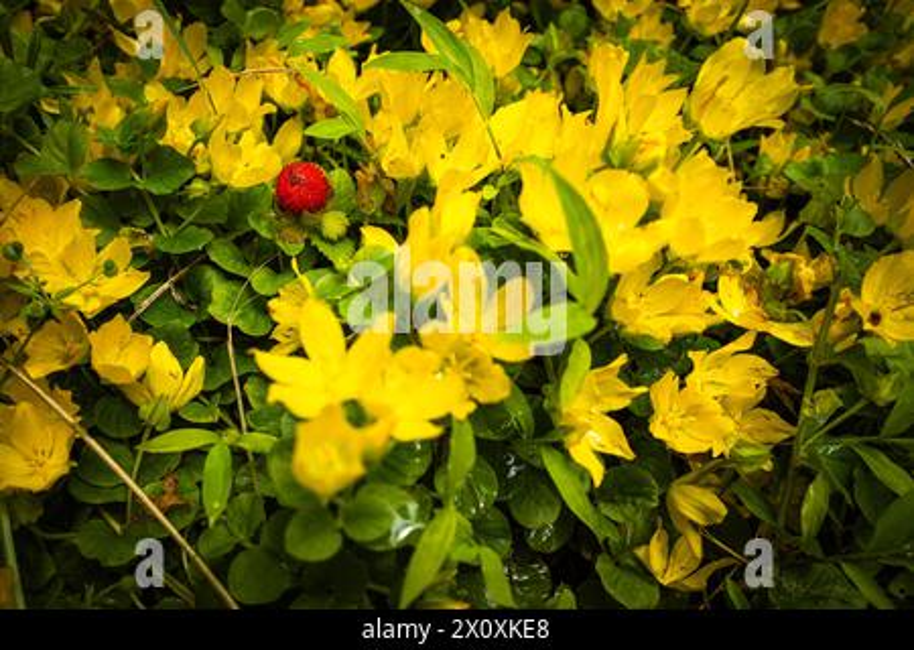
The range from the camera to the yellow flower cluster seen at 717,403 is 10.7 in.
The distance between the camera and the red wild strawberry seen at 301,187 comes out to 11.2 in.
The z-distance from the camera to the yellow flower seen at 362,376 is 9.2 in.
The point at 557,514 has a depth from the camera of 10.4 in.
